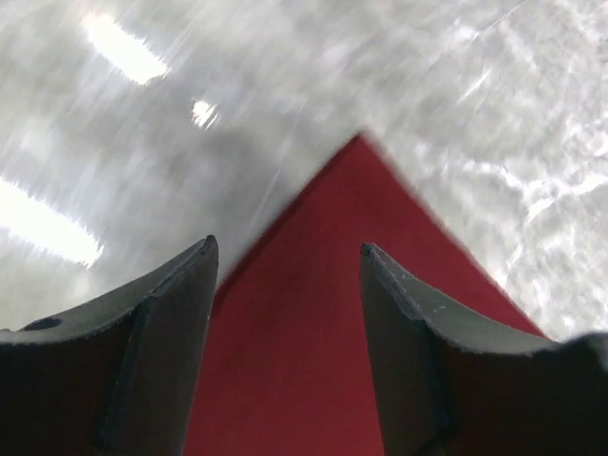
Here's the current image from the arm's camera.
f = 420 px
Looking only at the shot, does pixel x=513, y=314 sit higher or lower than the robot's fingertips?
Lower.
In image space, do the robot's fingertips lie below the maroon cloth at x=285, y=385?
No.
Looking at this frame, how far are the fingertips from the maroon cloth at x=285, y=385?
About 125 mm.
